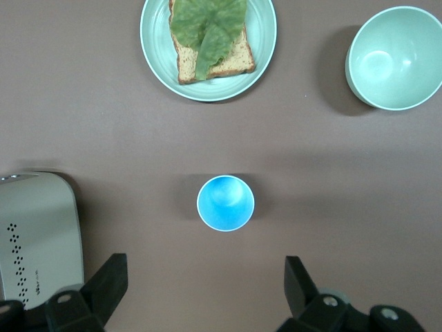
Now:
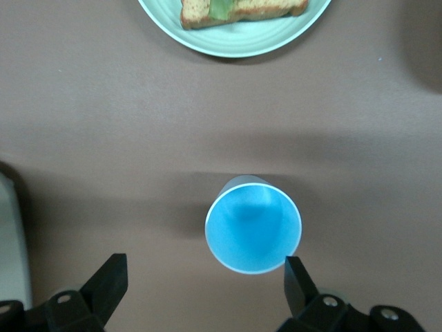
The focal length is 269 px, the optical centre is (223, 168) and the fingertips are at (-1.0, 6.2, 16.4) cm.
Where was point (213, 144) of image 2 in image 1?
[202, 155]
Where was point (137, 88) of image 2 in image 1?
[152, 121]
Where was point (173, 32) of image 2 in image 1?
[173, 88]
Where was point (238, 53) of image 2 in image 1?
[214, 98]
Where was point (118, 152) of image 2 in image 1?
[140, 163]
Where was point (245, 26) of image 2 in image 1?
[218, 80]
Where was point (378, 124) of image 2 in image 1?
[308, 137]
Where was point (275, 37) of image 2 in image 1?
[237, 86]
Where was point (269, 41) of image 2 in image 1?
[234, 89]
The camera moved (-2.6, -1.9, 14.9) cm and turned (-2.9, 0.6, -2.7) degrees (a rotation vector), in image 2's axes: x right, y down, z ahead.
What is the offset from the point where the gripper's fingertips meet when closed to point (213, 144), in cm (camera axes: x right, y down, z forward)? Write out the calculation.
Same point in image 1: (202, 155)
Lens distortion: small
Without the rotation = (202, 155) rotated by (2.9, -0.6, 2.7) degrees = (200, 140)
Disparity in x = 200 - 213 = -13 px
Pixels from centre = 200 - 223 = -23 px
Depth = (focal length * move right - pixels from centre * move ahead) / disparity = (269 * (-2.6) - (-23) * 14.9) / (-13) = (-699.4 - (-342.7)) / (-13) = -356.7 / (-13) = 27.4 cm
Right of the camera = (x - centre x) * depth / focal length = (213 - 223) * 27.4 / 269 = -1.0 cm
Down from the camera = (y - centre y) * depth / focal length = (144 - 168) * 27.4 / 269 = -2.4 cm
From the fingertips = (right, down, depth) - fingertips = (-1.0, -2.4, 27.4) - (-1.0, 6.2, 16.4) = (0.0, -8.6, 11.0) cm
Between the fingers? no
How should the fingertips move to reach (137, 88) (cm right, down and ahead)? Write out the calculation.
Same point in image 1: (152, 121)
Lens distortion: small, but the parallax is too slight for a reliable depth
Depth by eye: about 27.4 cm
Right of the camera: about -8.8 cm
Down from the camera: about -8.3 cm
From the fingertips = (right, down, depth) - fingertips = (-8.8, -8.3, 27.4) - (-1.0, 6.2, 16.4) = (-7.8, -14.5, 11.0) cm
Between the fingers? no
